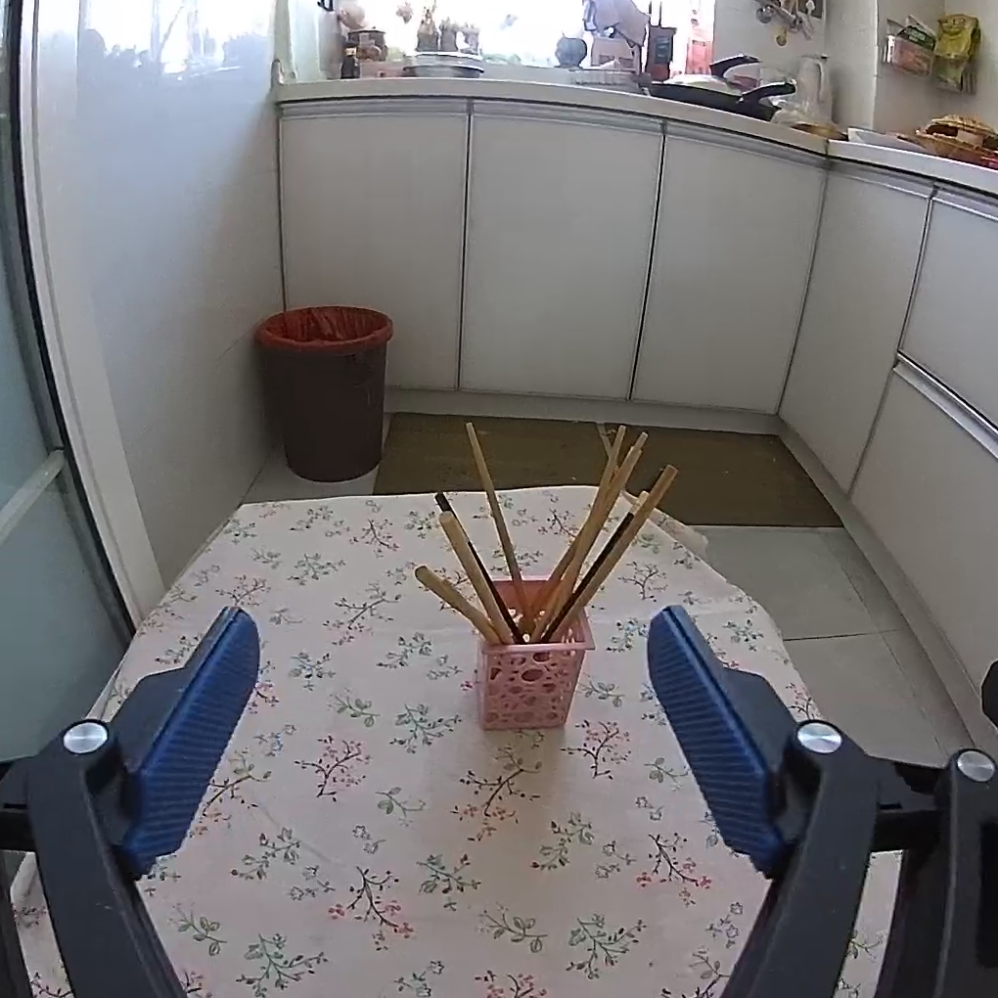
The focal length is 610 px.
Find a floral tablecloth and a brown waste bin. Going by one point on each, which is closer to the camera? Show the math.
Floral tablecloth: at (419, 880), depth ≈ 32.6 cm
Brown waste bin: at (323, 392), depth ≈ 109.3 cm
Compare the depths: 32.6 < 109.3
Closer: floral tablecloth
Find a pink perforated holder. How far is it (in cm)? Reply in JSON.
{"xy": [536, 676], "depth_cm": 41.0}
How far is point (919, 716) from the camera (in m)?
0.676
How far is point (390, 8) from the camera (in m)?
1.389
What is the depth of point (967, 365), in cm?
68.8
